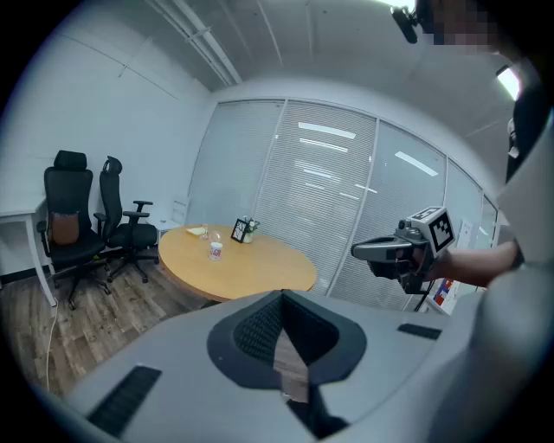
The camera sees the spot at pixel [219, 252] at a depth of 23 inches.
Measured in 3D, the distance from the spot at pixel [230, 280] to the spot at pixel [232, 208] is 47 inches.
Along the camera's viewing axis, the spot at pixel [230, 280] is 19 inches out.
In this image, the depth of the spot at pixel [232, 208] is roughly 61 inches.
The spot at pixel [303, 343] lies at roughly 3 inches from the camera.
